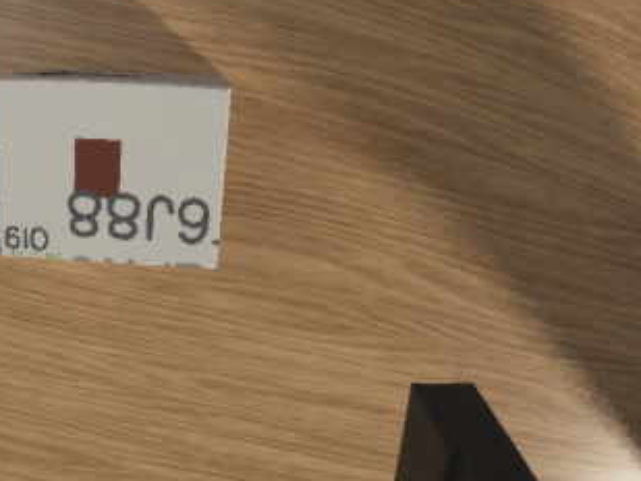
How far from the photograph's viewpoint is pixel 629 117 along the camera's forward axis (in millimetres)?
259

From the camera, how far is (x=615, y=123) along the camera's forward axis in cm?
25.9

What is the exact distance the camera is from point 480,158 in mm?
254

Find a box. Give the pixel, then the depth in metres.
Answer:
(108, 166), 0.169 metres

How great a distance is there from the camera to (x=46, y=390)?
0.253 m

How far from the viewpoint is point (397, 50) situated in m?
0.237

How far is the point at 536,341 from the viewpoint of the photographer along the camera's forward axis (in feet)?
0.927

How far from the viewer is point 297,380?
269 mm

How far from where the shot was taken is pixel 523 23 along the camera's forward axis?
0.241 metres
